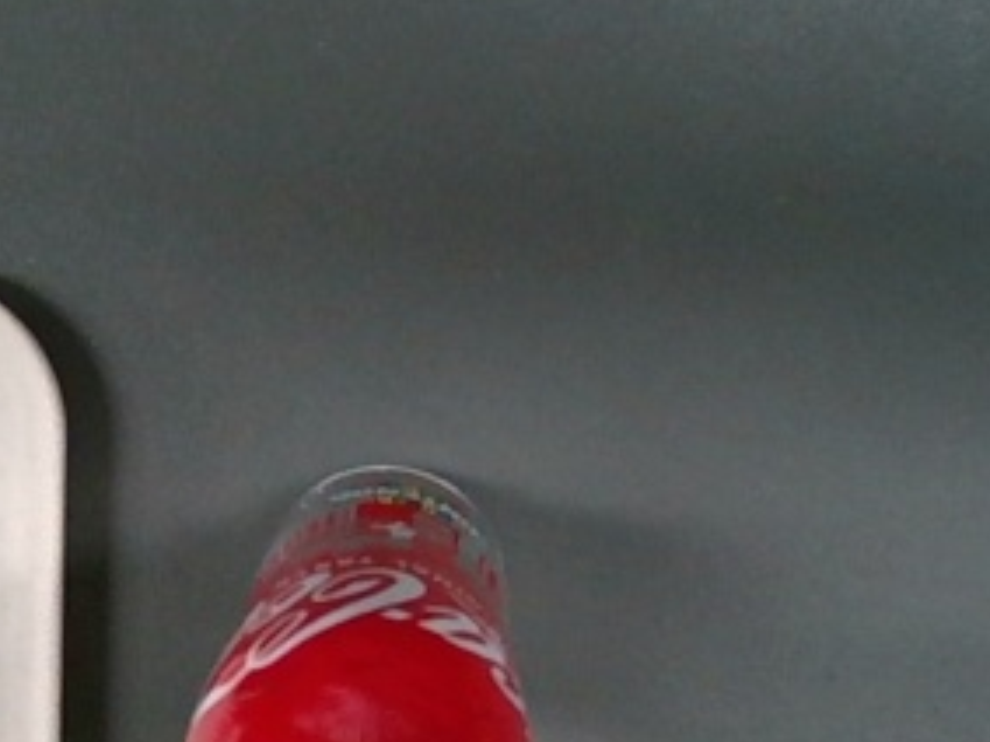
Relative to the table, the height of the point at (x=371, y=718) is 0.132 metres.
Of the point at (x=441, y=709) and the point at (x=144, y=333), the point at (x=144, y=333) is lower.
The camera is 0.286 metres above the table.
